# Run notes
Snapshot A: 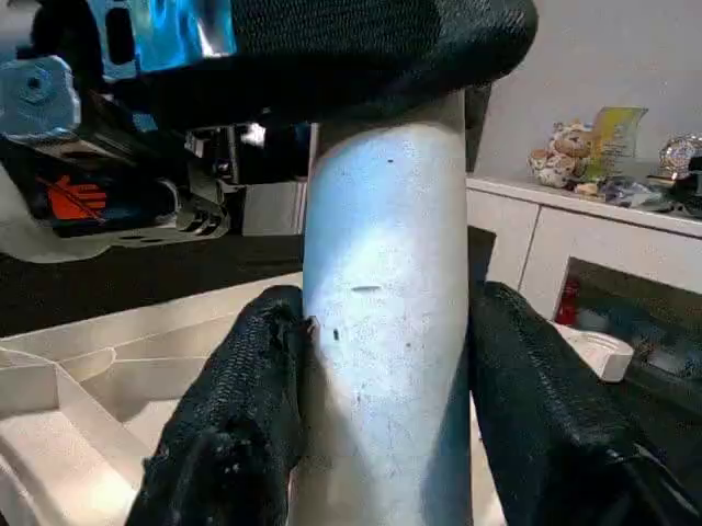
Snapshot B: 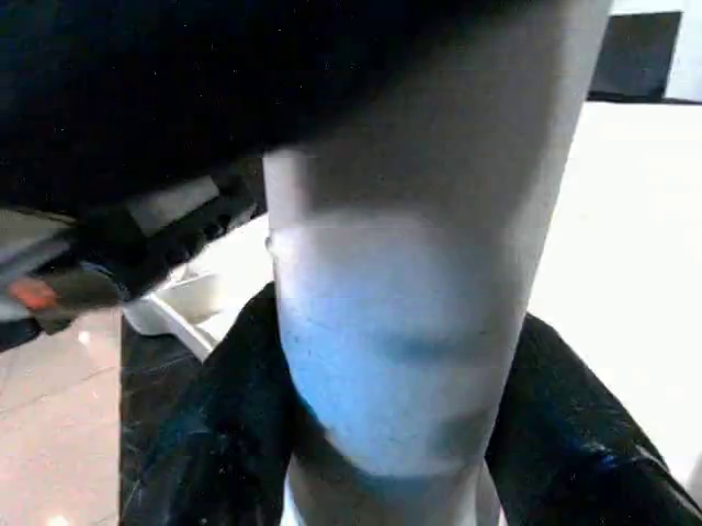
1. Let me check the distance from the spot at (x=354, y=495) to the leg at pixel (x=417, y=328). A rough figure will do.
Roughly 0.04 metres.
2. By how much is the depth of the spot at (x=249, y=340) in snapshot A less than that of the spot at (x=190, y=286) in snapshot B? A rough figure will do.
0.25 metres.
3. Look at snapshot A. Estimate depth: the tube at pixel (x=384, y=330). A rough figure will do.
Roughly 0.09 metres.
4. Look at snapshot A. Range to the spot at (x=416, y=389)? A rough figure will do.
Roughly 0.09 metres.
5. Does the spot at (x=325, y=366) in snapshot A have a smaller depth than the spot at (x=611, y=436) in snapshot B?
No.
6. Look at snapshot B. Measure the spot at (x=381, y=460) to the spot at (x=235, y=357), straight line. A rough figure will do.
Roughly 0.03 metres.
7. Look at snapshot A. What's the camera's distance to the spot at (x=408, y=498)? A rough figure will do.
Roughly 0.08 metres.
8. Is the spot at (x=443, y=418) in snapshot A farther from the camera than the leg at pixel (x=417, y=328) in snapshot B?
Yes.
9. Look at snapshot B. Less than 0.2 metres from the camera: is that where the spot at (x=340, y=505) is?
Yes.
